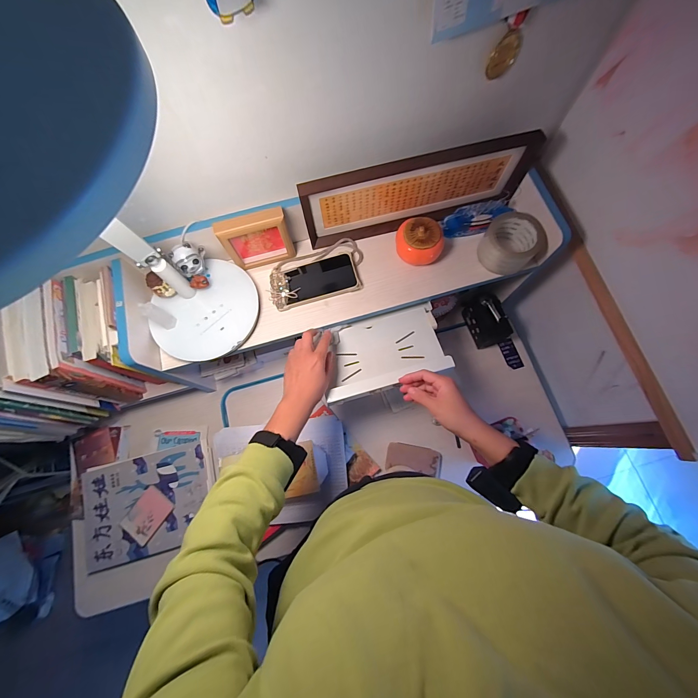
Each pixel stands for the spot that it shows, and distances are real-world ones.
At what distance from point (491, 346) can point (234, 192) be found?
67.8 centimetres

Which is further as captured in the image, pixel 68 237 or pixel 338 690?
pixel 338 690

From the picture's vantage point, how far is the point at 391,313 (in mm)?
626

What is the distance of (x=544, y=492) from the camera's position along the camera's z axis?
15.54 inches

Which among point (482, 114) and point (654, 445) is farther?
point (654, 445)

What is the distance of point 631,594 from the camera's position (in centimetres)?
20.1

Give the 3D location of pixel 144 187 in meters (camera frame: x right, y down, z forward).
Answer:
(-0.318, -0.251, 0.483)

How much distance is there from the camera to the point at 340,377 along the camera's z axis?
58.8 cm

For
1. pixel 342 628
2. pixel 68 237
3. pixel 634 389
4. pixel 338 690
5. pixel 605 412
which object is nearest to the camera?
pixel 68 237

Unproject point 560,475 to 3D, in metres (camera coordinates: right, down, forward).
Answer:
(0.267, 0.160, 0.395)

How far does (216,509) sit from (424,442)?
52.2 centimetres

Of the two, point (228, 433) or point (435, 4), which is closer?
point (435, 4)

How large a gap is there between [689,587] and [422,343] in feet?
1.421

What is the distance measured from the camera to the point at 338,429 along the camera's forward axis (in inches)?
27.97

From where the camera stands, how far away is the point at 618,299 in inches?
21.43

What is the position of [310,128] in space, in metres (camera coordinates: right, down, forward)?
(-0.057, -0.328, 0.465)

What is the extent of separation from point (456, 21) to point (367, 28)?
0.338 ft

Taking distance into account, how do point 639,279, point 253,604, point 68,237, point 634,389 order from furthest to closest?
point 634,389
point 639,279
point 253,604
point 68,237

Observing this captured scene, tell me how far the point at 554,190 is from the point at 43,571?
2038mm

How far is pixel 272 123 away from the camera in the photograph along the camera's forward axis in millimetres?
445

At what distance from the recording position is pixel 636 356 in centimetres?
53.8

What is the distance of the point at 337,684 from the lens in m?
0.175

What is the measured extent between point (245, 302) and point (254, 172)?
217 millimetres
